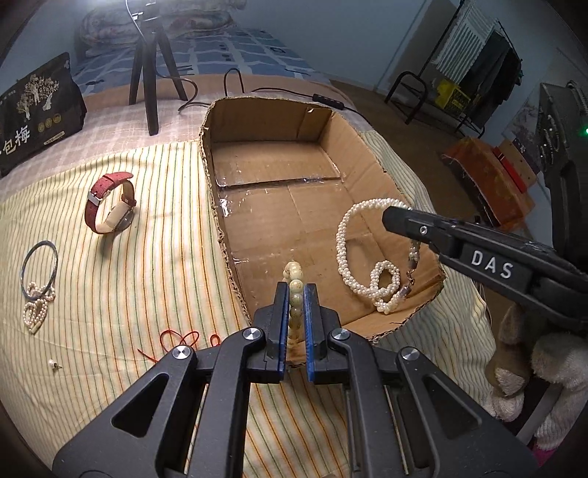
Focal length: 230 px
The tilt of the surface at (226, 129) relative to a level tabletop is 82°.
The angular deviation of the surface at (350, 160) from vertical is 7°.
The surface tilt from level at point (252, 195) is 3°.
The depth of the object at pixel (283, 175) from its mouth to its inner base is 5.5 centimetres.
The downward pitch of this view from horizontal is 56°.
